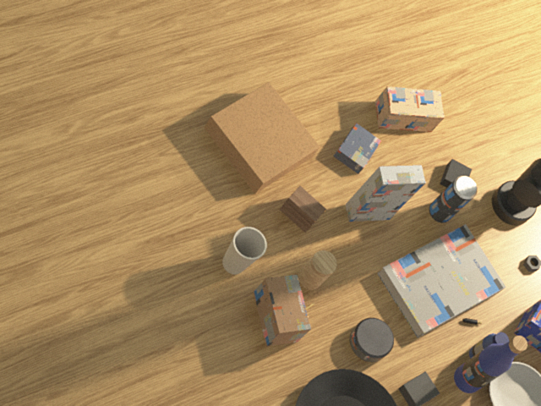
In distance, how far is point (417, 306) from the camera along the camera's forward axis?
286.5 cm

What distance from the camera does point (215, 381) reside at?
2694mm

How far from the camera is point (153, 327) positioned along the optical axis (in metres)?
2.699

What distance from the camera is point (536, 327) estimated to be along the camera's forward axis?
9.485ft

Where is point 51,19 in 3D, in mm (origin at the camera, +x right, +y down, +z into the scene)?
(-450, -377, 2904)

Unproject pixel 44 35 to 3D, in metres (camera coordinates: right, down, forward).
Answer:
(-0.463, -0.342, 2.883)

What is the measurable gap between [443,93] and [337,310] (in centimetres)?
60.9

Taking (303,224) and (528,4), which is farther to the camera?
(528,4)

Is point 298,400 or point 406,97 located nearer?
point 298,400

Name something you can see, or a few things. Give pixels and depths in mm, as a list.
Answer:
- block (454, 172): 3034 mm
- nut (534, 260): 3034 mm

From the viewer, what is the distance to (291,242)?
287.0 cm

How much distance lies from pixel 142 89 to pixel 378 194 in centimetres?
53.4

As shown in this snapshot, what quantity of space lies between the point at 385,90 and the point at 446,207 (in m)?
0.292

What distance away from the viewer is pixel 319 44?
3094mm

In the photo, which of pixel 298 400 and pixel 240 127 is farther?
pixel 240 127

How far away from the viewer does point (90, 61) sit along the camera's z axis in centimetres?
289.3

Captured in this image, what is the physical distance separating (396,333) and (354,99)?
536 millimetres

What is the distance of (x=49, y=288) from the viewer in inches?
104.90
